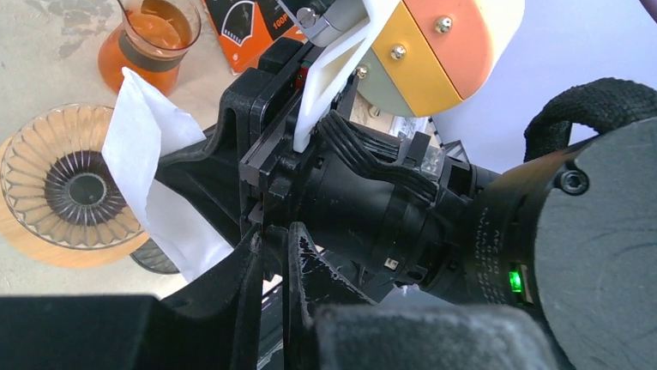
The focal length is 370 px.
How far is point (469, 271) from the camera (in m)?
0.102
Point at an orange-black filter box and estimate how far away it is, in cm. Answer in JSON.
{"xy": [250, 21], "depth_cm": 46.9}
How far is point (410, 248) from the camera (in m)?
0.134
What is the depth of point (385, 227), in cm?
13.5
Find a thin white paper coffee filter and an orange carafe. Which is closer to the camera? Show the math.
Thin white paper coffee filter: at (152, 130), depth ≈ 17.7 cm
Orange carafe: at (147, 45), depth ≈ 34.2 cm
Compare the depths: 17.7 < 34.2
Closer: thin white paper coffee filter
